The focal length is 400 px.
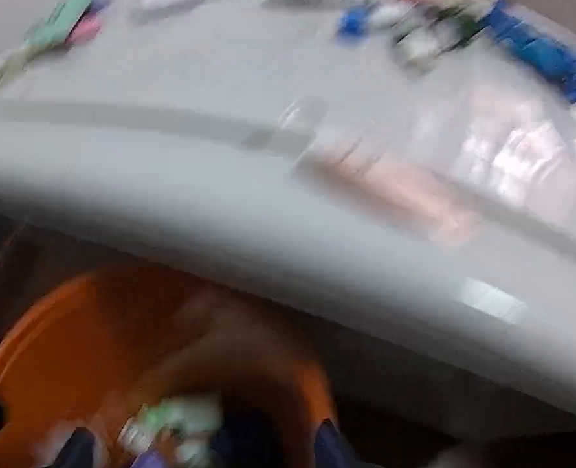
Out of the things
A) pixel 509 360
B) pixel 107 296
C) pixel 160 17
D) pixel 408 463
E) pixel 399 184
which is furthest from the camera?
pixel 408 463

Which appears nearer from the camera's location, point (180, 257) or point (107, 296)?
point (180, 257)

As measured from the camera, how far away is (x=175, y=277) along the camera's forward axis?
0.864 feet

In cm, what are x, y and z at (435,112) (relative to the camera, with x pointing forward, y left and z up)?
(24.2, -9.8, 8.3)

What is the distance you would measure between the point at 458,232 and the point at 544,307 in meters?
0.055

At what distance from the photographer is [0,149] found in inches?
8.91

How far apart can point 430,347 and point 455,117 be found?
15.3cm

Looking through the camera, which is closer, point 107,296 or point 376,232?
point 376,232

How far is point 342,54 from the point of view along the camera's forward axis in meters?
0.285

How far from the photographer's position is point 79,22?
11.76 inches

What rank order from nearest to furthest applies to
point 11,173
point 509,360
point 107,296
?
point 509,360 → point 11,173 → point 107,296

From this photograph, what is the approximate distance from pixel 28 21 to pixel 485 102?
0.727 metres

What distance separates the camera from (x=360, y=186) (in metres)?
0.191

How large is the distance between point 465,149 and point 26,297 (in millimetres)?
654

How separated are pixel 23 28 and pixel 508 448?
999 mm

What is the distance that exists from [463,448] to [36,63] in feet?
2.079

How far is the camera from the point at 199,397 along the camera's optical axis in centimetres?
41.0

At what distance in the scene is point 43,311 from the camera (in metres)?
0.228

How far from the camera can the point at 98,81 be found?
0.269 meters

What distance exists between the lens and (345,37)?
11.95 inches

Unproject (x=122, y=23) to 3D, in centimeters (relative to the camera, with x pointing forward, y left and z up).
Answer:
(34.0, 14.7, 22.3)

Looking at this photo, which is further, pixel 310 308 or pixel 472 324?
pixel 310 308

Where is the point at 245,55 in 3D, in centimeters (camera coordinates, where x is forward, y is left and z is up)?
(28.0, 2.5, 13.6)
